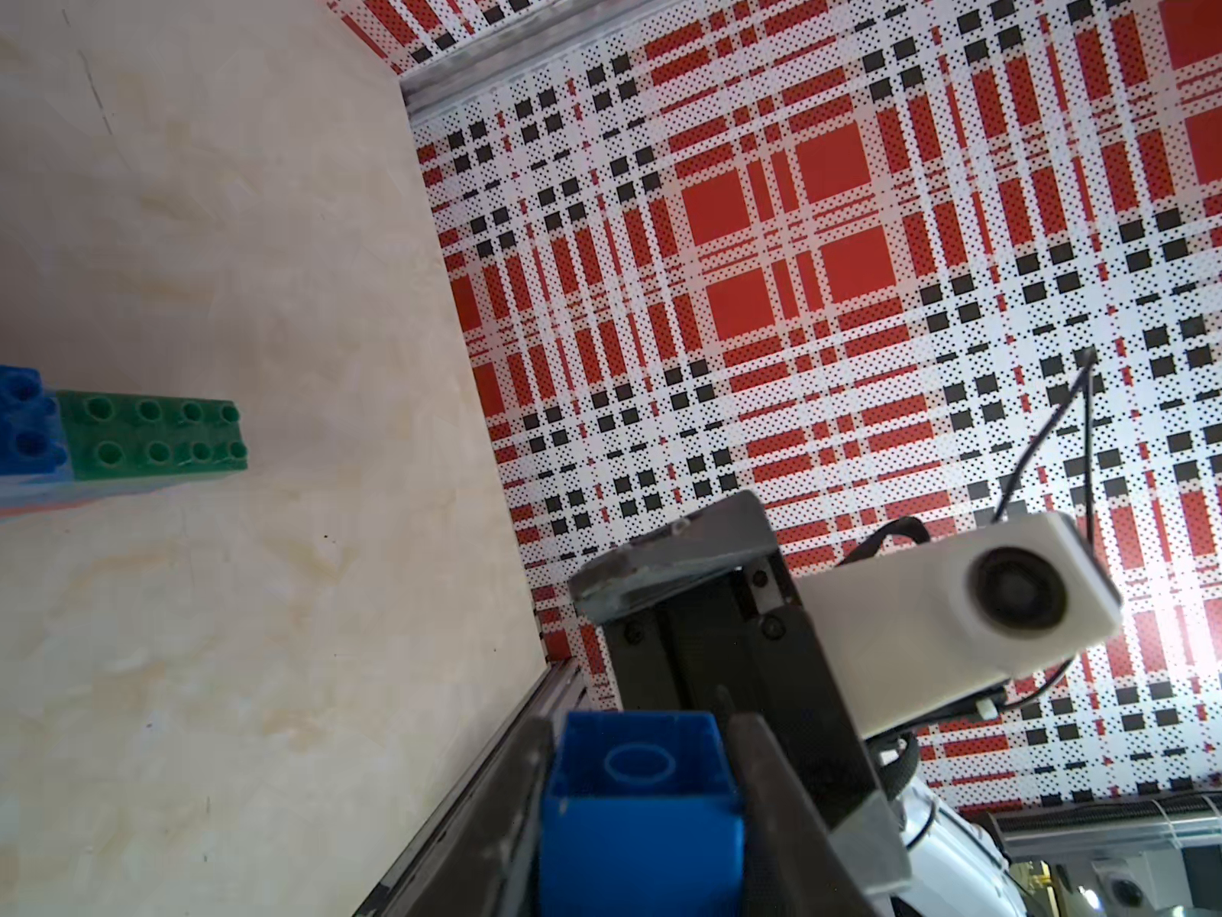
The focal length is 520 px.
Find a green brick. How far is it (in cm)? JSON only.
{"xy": [134, 434], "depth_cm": 19.9}
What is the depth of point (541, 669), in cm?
62.2
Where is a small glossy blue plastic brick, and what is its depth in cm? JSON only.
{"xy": [642, 800], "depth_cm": 7.8}
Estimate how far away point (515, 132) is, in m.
0.675
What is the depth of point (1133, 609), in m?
0.577
